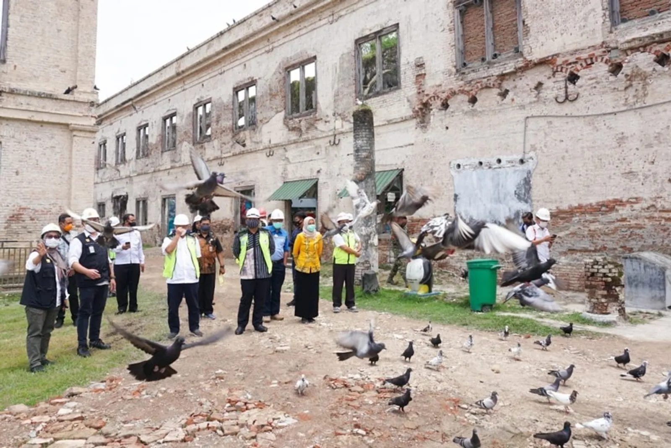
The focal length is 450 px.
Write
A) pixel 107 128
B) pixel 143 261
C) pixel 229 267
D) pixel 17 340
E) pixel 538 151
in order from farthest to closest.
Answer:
pixel 107 128, pixel 229 267, pixel 538 151, pixel 143 261, pixel 17 340

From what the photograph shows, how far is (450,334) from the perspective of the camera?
704 cm

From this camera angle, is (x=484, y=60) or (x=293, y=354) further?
(x=484, y=60)

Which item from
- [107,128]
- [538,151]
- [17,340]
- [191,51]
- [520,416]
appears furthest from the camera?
[107,128]

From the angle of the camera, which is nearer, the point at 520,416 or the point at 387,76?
the point at 520,416

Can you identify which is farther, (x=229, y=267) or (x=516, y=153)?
(x=229, y=267)

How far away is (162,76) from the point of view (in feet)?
79.5

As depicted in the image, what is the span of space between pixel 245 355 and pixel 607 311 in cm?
608

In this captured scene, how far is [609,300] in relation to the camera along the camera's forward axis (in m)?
7.66

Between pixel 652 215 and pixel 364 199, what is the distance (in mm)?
6359

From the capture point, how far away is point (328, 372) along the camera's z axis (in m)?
5.29

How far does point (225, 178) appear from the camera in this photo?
5457mm

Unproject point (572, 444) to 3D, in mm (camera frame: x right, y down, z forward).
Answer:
(1882, 1752, 3559)

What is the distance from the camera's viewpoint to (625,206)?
9.86 m

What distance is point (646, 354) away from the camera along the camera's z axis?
5910 millimetres

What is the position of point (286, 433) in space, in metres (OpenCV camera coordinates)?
(-0.42, 1.79, 3.83)

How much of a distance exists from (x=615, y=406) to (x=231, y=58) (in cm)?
1988

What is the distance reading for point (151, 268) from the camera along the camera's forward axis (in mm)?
17453

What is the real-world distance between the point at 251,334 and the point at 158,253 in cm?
1720

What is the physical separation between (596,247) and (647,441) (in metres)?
7.62

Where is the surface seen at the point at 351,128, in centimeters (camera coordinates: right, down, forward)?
(53, -323, 1520)

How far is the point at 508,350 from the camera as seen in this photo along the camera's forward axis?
6105 mm

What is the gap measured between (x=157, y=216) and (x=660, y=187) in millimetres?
22591
